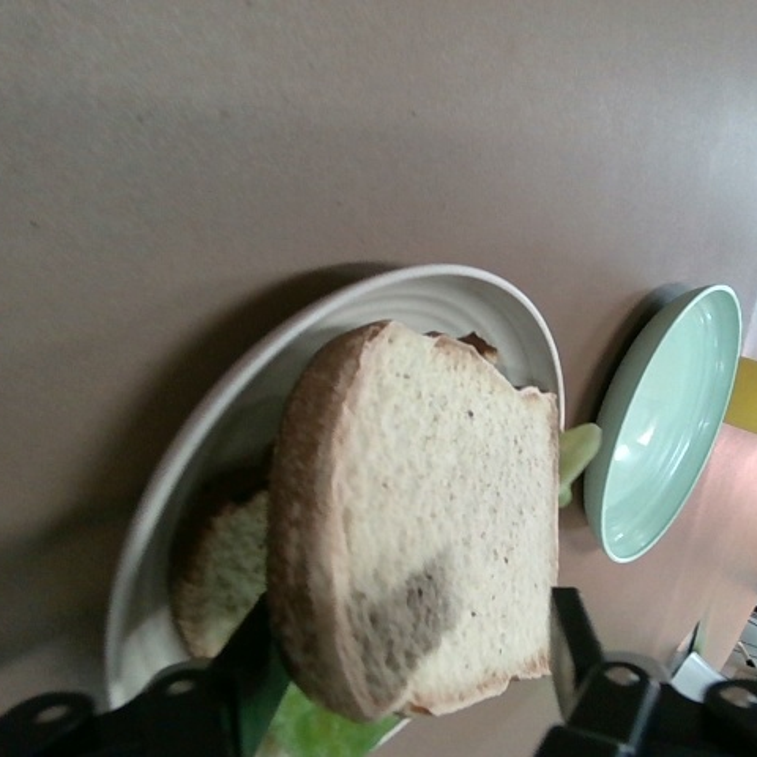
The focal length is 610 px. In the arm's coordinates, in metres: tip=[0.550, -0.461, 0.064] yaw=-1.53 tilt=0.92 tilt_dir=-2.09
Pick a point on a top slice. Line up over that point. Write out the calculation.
Top slice: pixel (428, 505)
Going straight down, the gripper lands at: (423, 616)
Offset right in the image ≈ 0.007 m
Offset up in the image ≈ 0.033 m
Image right, in the arm's axes = (cos(yaw), sin(yaw)) = (cos(-1.53), sin(-1.53)) = (0.041, -0.999)
Image up, in the arm's axes = (-sin(yaw), cos(yaw)) = (0.999, 0.041)
Move = offset right * image right + offset up * image up = 0.007 * (0.041, -0.999) + 0.033 * (0.999, 0.041) = (0.033, -0.006) m
Goal = tip + move = (0.550, -0.461) + (0.033, -0.006) = (0.583, -0.467) m
Length of the move = sqrt(0.033^2 + (-0.006)^2) = 0.034 m
Lined up before moving (within 0.02 m)? 0.034 >= 0.02, so no
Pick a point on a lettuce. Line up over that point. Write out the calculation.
Lettuce: pixel (324, 730)
Going straight down, the gripper lands at: (423, 616)
Offset right in the image ≈ -0.021 m
Offset up in the image ≈ -0.061 m
Image right, in the arm's axes = (cos(yaw), sin(yaw)) = (cos(-1.53), sin(-1.53)) = (0.041, -0.999)
Image up, in the arm's axes = (-sin(yaw), cos(yaw)) = (0.999, 0.041)
Move = offset right * image right + offset up * image up = -0.021 * (0.041, -0.999) + (-0.061) * (0.999, 0.041) = (-0.062, 0.018) m
Goal = tip + move = (0.550, -0.461) + (-0.062, 0.018) = (0.488, -0.443) m
Length of the move = sqrt((-0.062)^2 + 0.018^2) = 0.065 m
Lined up before moving (within 0.02 m)? 0.065 >= 0.02, so no
